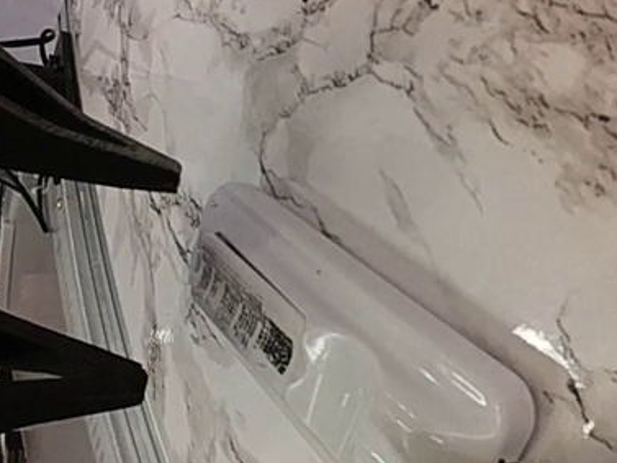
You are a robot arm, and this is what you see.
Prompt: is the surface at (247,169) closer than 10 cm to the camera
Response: no

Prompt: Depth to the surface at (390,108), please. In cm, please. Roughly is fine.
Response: Approximately 15 cm.

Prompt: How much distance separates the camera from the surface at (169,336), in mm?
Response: Close to 260 mm.

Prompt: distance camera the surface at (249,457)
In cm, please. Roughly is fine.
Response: Looks like 20 cm.

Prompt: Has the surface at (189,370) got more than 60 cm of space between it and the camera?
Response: no

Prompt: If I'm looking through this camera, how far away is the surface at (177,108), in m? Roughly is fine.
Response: Roughly 0.27 m from the viewpoint.

